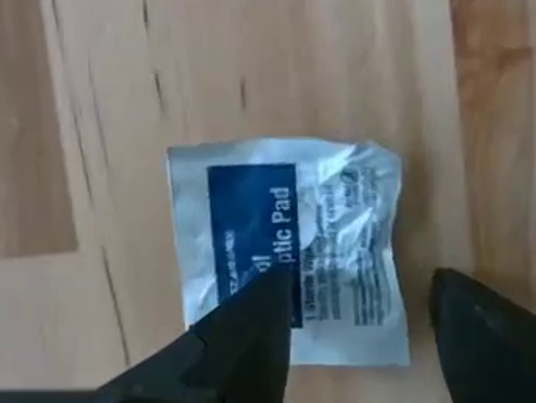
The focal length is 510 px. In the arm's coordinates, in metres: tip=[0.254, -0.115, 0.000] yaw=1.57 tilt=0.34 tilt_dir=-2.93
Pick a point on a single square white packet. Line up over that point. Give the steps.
Single square white packet: at (290, 248)
Going straight down, the gripper lands at: (372, 297)
Error right in the picture: about -0.017 m
Error up in the picture: about 0.011 m
Picture right, in the arm's axes = (cos(yaw), sin(yaw)) = (cos(1.57), sin(1.57)) = (0.001, 1.000)
Picture up, in the arm's axes = (-sin(yaw), cos(yaw)) = (-1.000, 0.001)
Move = error right * picture right + error up * picture up = -0.017 * (0.001, 1.000) + 0.011 * (-1.000, 0.001) = (-0.011, -0.017) m
Target = tip + move = (0.254, -0.115) + (-0.011, -0.017) = (0.243, -0.132) m
Distance to move = sqrt((-0.011)^2 + (-0.017)^2) = 0.02025 m
Lined up to begin with (within 0.02 m)? 0.02025 >= 0.02, so no
